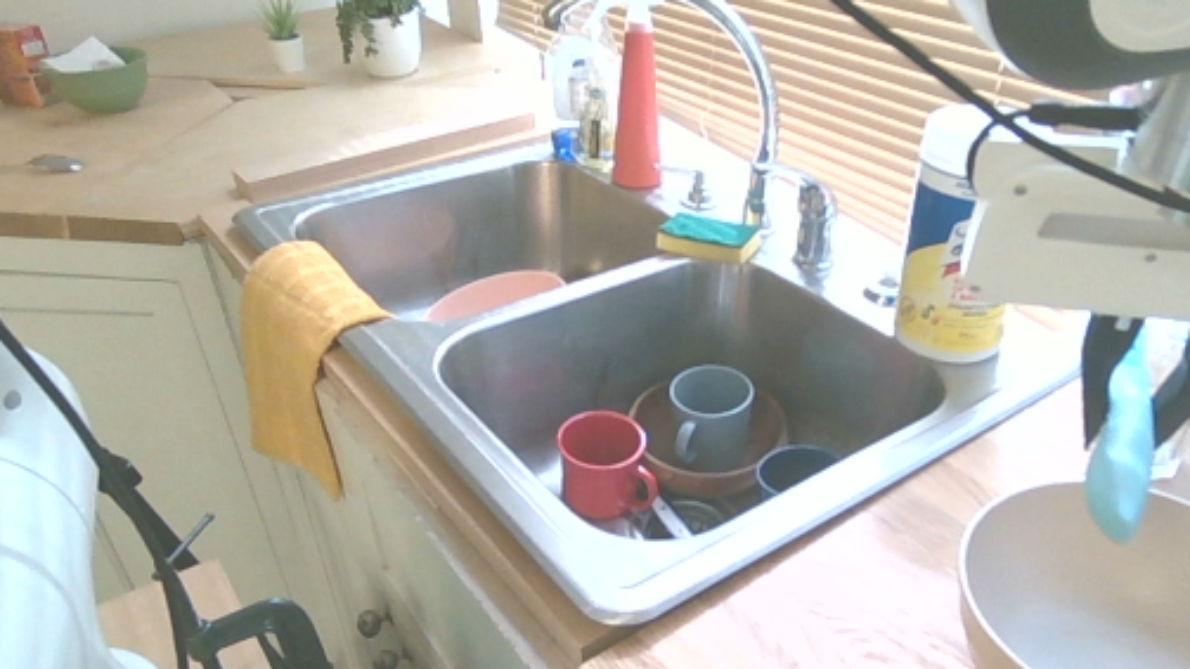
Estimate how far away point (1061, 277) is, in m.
0.423
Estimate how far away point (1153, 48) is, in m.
0.287
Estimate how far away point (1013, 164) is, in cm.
40.1
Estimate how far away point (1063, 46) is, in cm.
29.1
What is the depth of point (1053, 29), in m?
0.287
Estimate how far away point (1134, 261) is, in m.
0.408
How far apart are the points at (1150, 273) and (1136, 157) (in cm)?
5.5
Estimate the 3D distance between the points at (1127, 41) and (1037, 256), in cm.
14.3
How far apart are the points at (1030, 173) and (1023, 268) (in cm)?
4.8
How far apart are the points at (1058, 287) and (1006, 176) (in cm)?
6.1
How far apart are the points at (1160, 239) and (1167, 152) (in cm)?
5.0
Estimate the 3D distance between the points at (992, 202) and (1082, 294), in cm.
6.3
